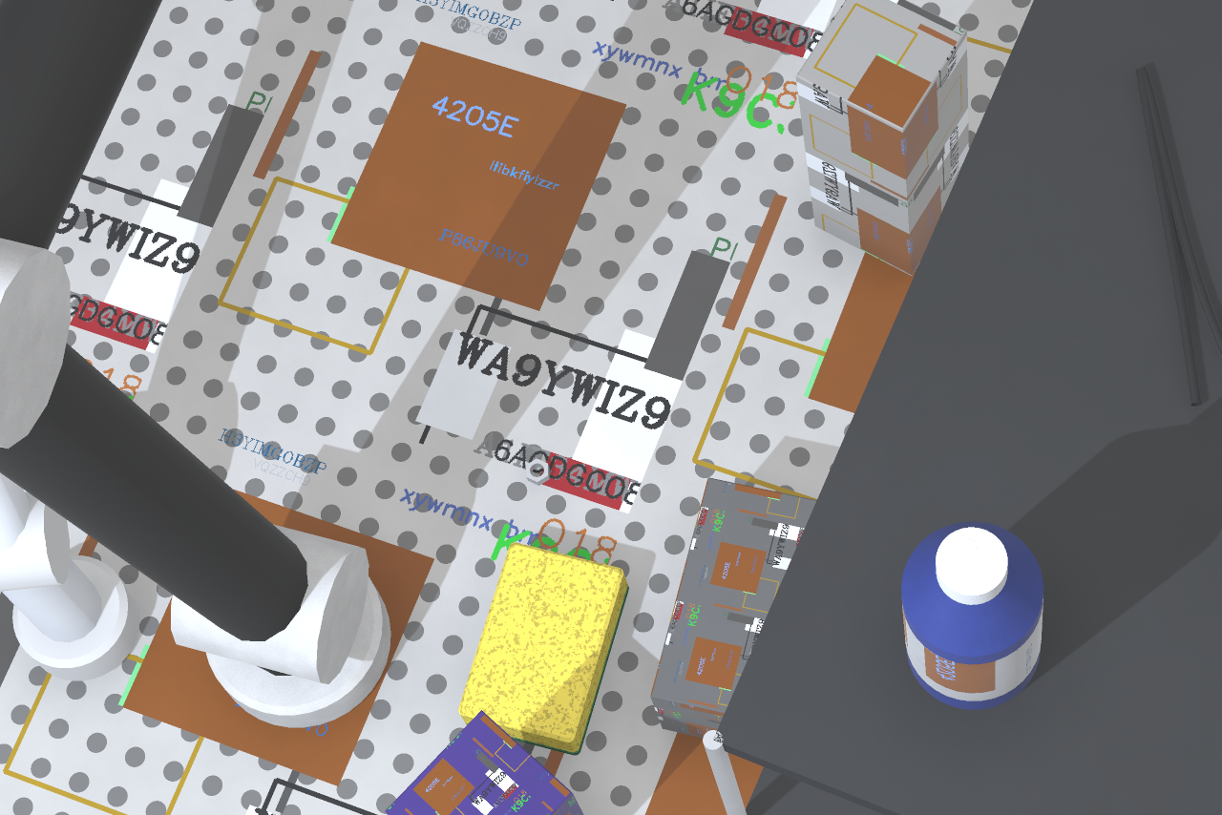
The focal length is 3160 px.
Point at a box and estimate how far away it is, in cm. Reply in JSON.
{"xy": [724, 599], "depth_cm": 173.8}
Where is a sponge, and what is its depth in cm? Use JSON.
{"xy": [545, 647], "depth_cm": 178.0}
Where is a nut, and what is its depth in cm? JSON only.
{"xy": [535, 465], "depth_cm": 184.9}
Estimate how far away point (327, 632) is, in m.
1.717
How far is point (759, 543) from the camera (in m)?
1.747
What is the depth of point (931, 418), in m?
1.475
